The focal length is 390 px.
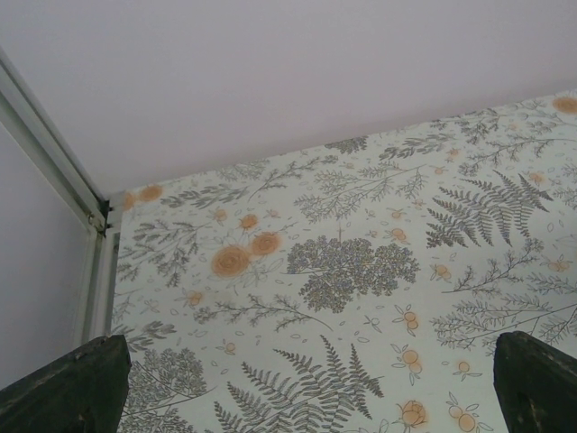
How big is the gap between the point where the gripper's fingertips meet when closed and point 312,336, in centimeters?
26.0

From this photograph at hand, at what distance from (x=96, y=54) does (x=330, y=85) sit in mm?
256

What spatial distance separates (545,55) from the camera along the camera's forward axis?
50.0 cm

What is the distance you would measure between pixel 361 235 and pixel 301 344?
0.434 ft

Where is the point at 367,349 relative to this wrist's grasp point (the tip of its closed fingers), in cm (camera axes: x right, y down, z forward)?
(6.2, 7.9, 23.5)

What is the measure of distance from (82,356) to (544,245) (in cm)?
41.7

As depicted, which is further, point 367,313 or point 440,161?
point 440,161

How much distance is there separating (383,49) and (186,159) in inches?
10.91

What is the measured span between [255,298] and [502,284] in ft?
0.761

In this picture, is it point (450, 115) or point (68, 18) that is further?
point (450, 115)

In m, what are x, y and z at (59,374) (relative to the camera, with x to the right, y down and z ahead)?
(-0.042, 0.029, 0.073)

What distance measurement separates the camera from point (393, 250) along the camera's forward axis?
393mm

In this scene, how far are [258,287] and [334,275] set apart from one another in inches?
2.96

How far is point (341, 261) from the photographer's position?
15.49 inches

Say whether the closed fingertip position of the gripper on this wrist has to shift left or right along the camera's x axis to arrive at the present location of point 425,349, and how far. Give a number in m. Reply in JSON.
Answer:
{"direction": "right", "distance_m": 0.111}

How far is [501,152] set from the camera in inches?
18.48

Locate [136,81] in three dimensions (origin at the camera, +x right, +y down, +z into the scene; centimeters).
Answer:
(-16.3, -14.5, 42.4)

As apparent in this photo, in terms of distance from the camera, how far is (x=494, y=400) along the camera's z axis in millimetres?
293

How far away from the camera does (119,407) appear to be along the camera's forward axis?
9.3cm

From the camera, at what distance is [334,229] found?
16.55 inches

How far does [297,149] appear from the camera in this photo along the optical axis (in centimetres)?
52.7

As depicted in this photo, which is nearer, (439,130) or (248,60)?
(248,60)

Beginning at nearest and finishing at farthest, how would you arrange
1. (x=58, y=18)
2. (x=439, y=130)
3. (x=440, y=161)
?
1. (x=58, y=18)
2. (x=440, y=161)
3. (x=439, y=130)

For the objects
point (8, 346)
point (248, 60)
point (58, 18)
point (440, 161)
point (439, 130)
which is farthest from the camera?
point (439, 130)

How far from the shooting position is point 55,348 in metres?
0.395

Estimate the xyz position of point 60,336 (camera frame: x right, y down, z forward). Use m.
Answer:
(-0.235, 0.124, 0.408)

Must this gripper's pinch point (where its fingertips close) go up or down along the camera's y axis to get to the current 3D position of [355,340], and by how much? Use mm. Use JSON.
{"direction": "down", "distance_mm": 73}
